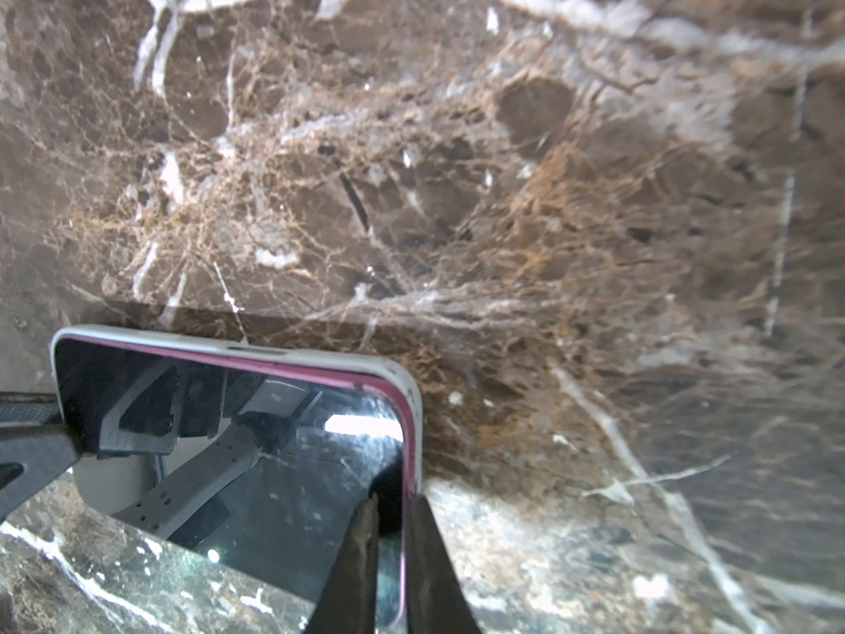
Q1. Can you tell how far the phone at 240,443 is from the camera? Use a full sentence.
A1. From where the picture was taken, the phone at 240,443 is about 11.4 cm away.

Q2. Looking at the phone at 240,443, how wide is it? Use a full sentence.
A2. To grasp the phone at 240,443, the gripper must open about 7.8 cm.

